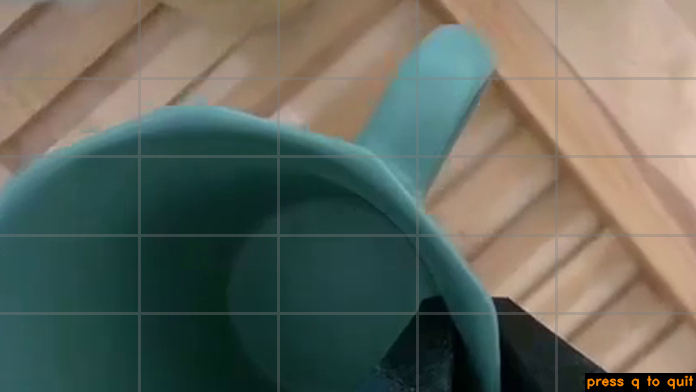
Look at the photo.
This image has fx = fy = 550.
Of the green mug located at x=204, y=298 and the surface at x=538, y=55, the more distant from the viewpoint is the surface at x=538, y=55.
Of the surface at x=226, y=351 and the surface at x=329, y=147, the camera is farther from the surface at x=226, y=351.
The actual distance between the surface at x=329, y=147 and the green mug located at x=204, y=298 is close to 0.088 meters.
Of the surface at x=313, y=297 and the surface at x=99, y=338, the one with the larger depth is the surface at x=313, y=297.
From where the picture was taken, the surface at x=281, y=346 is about 0.160 meters away.
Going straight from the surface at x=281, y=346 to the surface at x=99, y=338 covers 0.051 meters.
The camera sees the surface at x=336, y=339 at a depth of 0.154 meters.
